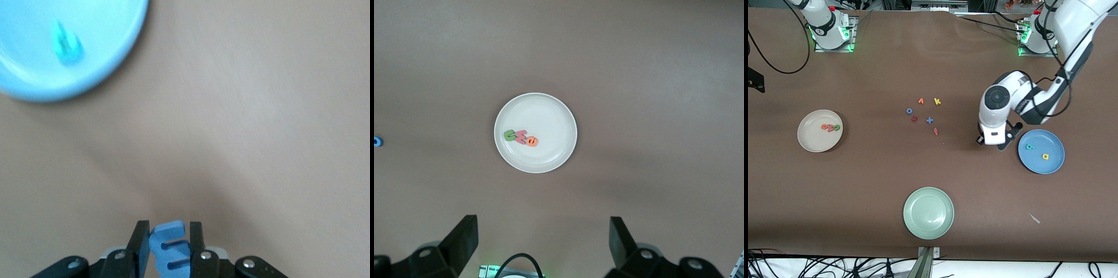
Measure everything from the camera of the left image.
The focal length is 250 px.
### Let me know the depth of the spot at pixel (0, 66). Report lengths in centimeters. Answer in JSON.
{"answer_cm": 23.7}

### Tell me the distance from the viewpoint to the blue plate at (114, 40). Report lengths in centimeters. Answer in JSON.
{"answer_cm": 22.7}

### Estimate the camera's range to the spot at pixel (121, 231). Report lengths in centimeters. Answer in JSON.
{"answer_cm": 24.3}

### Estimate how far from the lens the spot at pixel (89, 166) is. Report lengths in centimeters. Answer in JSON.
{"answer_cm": 24.5}

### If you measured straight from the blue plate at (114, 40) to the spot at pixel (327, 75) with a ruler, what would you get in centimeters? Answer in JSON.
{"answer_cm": 19.2}

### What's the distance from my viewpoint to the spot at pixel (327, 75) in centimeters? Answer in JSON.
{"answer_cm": 21.7}

